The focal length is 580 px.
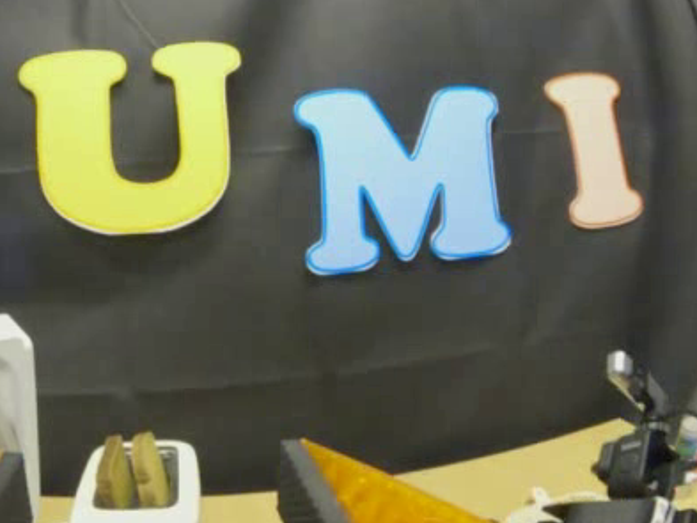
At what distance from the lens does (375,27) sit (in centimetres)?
93.3

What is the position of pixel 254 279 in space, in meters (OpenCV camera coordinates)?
(-0.149, 0.032, 0.898)

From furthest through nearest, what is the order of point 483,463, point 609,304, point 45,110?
point 609,304
point 483,463
point 45,110

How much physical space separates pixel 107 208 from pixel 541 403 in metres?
0.912

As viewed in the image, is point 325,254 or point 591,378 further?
point 591,378

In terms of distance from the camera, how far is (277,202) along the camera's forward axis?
2.959ft

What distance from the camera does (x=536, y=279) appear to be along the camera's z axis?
103.1cm

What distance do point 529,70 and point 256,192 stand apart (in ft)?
1.976

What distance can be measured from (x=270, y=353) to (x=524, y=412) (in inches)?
20.96

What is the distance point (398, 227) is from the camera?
95.6 cm

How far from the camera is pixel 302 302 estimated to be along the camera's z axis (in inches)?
36.29

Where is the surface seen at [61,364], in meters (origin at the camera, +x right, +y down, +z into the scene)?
(-0.445, 0.198, 0.807)

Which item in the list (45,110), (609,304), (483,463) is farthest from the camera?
(609,304)

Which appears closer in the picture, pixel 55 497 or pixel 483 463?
pixel 55 497

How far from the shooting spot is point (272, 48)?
890 mm

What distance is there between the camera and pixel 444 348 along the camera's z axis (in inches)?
39.19

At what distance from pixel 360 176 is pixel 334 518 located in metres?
0.844

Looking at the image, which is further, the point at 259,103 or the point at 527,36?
the point at 527,36

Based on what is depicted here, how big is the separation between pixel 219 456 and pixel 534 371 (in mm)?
607

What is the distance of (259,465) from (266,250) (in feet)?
1.387

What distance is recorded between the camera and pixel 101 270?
2.698 ft

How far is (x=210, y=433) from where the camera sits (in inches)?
35.18

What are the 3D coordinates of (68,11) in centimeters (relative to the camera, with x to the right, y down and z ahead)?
(-45.0, -49.1, 78.9)
